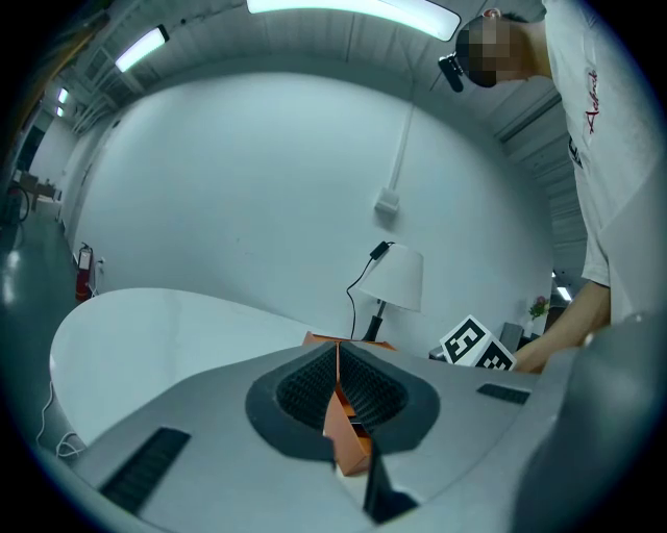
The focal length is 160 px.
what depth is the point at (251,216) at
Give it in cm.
59.0 cm
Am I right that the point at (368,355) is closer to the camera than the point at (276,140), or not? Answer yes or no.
Yes
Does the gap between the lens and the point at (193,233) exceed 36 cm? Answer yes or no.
Yes
